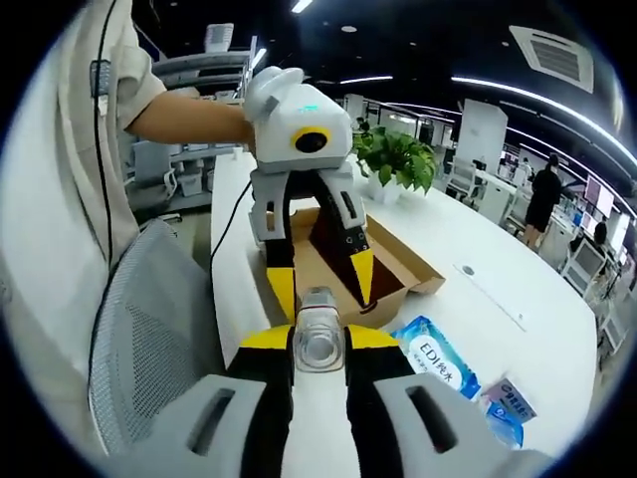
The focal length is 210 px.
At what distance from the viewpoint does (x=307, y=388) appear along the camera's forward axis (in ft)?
0.75

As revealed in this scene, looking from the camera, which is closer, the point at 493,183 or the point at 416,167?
the point at 416,167

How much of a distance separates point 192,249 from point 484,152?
6.11m

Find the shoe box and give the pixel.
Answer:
[348, 264]

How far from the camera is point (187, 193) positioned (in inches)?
87.00

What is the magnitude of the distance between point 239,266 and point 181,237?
1811mm

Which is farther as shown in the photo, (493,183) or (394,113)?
(394,113)

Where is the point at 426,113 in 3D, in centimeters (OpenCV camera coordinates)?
(315.4, -360.3, 481.5)

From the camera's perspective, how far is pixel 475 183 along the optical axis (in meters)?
2.48

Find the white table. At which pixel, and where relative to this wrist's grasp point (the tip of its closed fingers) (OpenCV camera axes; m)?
[498, 269], offset (0.555, 0.052, 0.350)

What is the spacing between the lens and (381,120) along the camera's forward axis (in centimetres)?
558.4

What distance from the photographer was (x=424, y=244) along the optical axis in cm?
56.7

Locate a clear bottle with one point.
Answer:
(318, 344)

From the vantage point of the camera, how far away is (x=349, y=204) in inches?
7.24

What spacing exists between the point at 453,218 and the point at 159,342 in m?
1.00

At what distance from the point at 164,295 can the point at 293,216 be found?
319mm

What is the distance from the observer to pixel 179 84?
6.895 ft

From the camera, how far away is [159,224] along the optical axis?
0.28 meters

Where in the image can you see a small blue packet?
[500, 410]

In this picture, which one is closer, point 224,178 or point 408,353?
point 408,353

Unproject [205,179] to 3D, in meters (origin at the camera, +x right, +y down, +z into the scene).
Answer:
(-1.494, -0.732, 2.401)
